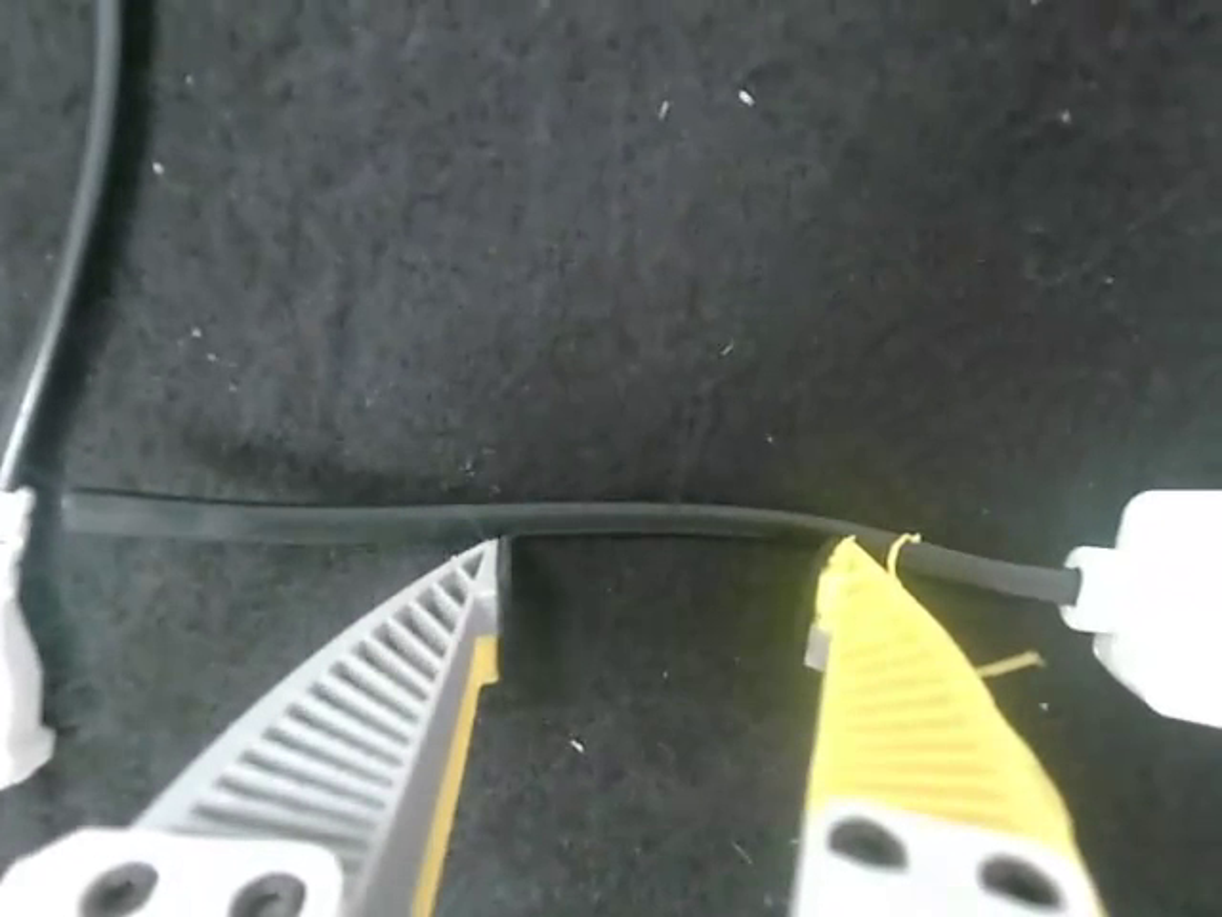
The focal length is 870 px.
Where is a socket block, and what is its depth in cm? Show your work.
Pixel: (1163, 602)
Edges: (1140, 493), (1140, 698)
Size in the image = 698 - 493 = 205 px
True size ~ 2.7 cm
Depth = focal length * true size / size in the image = 870 * 2.7 / 205 = 11.5 cm
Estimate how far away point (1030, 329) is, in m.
0.12
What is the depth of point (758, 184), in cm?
11.2
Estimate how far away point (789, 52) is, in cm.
11.0
